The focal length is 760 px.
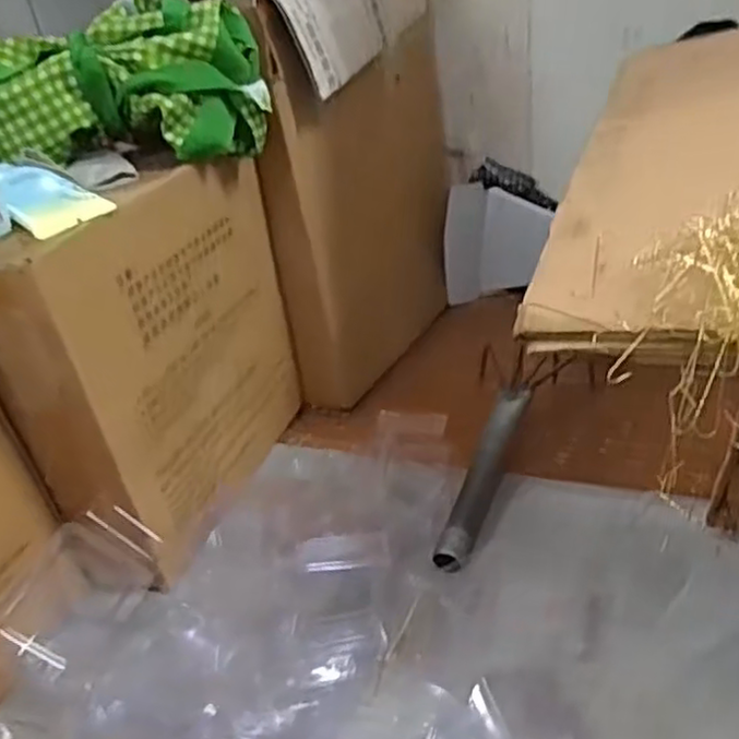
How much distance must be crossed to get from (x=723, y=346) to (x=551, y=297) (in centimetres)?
10.6

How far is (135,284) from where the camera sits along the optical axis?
55.5 cm

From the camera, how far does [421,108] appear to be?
90.9 centimetres

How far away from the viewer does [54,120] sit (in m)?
0.597

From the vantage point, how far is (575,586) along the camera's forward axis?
536 mm

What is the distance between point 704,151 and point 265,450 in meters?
0.453

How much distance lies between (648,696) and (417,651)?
0.506 ft

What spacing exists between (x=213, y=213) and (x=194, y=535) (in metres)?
0.262

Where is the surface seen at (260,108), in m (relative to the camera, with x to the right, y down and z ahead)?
(-0.082, -0.198, 0.627)

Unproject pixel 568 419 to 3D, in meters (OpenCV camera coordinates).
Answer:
(0.196, 0.051, 0.732)

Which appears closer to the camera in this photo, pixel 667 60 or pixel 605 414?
pixel 667 60

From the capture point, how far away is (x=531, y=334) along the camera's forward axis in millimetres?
444

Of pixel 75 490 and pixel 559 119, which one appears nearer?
pixel 75 490

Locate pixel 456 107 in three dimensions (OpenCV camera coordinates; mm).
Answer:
(112, -321, 989)

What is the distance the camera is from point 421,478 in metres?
0.632

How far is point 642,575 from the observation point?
54.0cm

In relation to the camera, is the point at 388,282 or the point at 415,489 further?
the point at 388,282

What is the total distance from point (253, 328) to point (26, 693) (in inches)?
13.76

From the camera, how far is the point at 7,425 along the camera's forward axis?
53.3cm

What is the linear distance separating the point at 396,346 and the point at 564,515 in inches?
13.55

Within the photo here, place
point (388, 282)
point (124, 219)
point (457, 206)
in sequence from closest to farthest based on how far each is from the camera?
1. point (124, 219)
2. point (388, 282)
3. point (457, 206)

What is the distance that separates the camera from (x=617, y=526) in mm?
580

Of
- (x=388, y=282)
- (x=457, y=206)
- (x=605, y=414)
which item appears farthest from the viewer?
(x=457, y=206)
